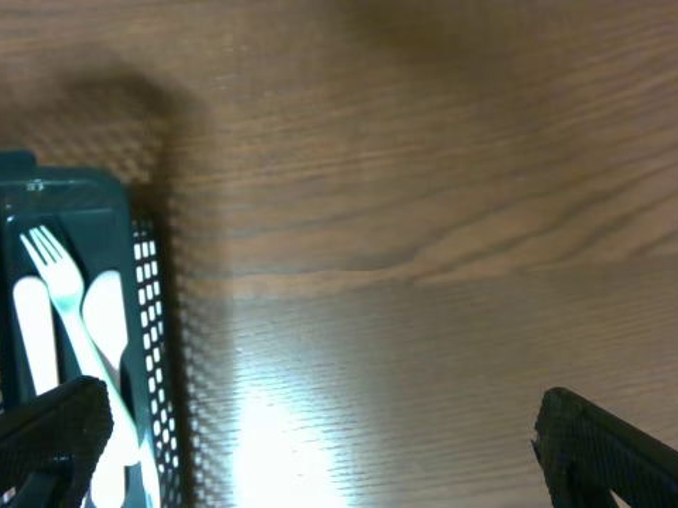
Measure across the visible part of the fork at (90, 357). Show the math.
True span ≈ 16.4 cm
Edges: (39, 227), (132, 464)
Span in pixels = √((132 - 39)² + (464 - 227)²) = 255 px
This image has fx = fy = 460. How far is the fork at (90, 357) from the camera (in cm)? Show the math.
Depth = focal length · true span / span in pixels = 460 · 16.4 / 255 = 29.6 cm
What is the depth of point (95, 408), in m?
0.09
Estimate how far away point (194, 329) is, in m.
0.30
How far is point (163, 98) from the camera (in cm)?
29.2
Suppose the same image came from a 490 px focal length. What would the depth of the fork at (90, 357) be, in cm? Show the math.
Depth = focal length · true span / span in pixels = 490 · 16.4 / 255 = 31.5 cm
